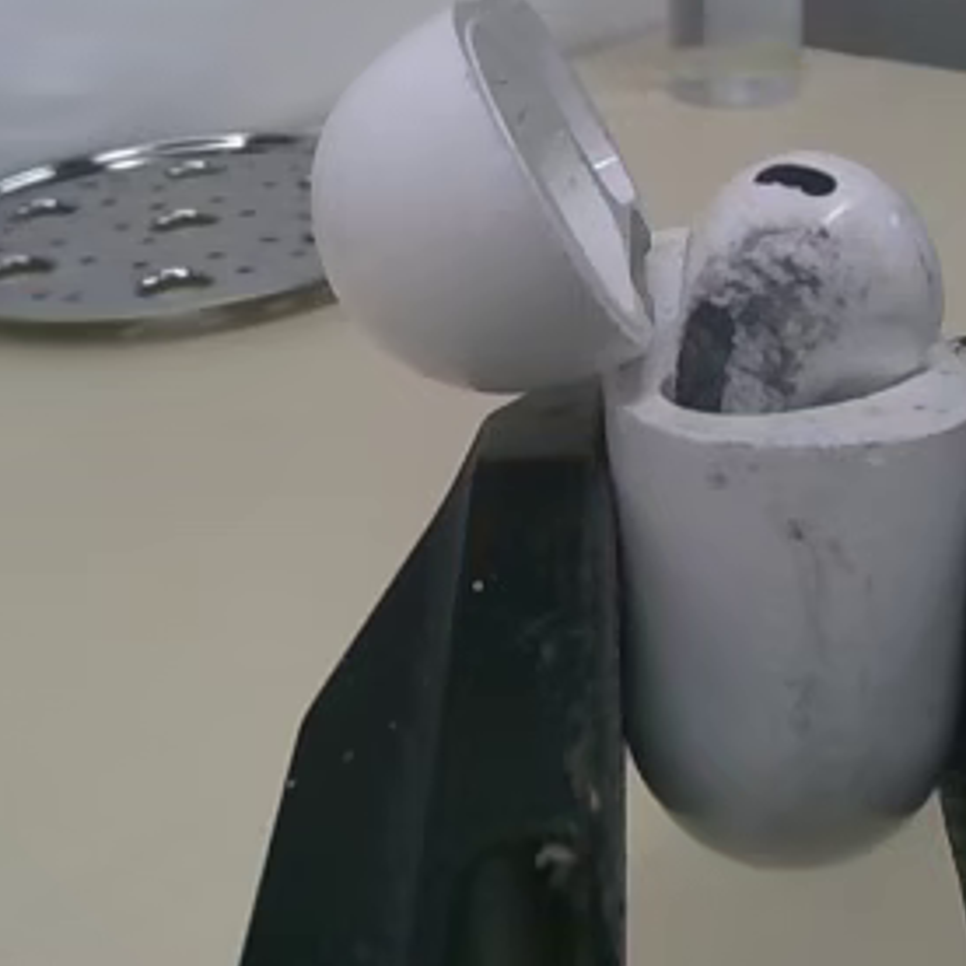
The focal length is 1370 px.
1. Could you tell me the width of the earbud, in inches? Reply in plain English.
Around 0.6 in, I'd say.
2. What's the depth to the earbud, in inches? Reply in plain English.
That's 2.8 in.
